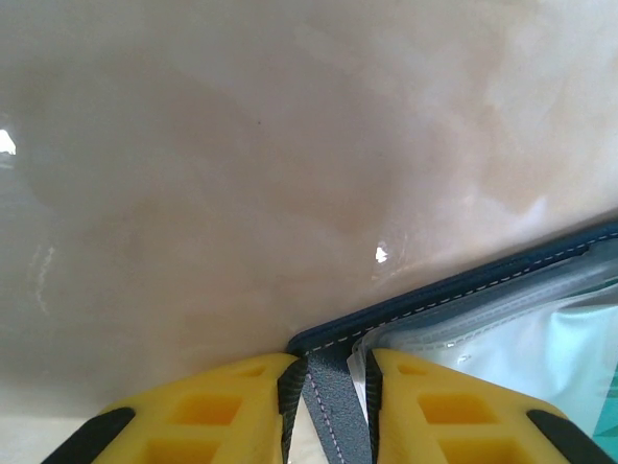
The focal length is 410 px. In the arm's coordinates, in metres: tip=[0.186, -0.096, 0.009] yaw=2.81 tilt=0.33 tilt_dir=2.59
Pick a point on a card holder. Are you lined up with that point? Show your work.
Card holder: pixel (330, 396)
Where the gripper would land: (330, 366)
Error right in the image ≈ -0.001 m
Error up in the image ≈ -0.008 m
Image right, in the arm's axes = (cos(yaw), sin(yaw)) = (cos(2.81), sin(2.81)) = (-0.946, 0.326)
Image up, in the arm's axes = (-sin(yaw), cos(yaw)) = (-0.326, -0.946)
Move = error right · image right + error up · image up = -0.001 · (-0.946, 0.326) + (-0.008) · (-0.326, -0.946) = (0.004, 0.007) m
New position = tip + move = (0.186, -0.096) + (0.004, 0.007) = (0.190, -0.089) m
Length of the move = √(0.004² + 0.007²) = 0.008 m
Lined up (within 0.02 m)? 0.008 < 0.02, so yes
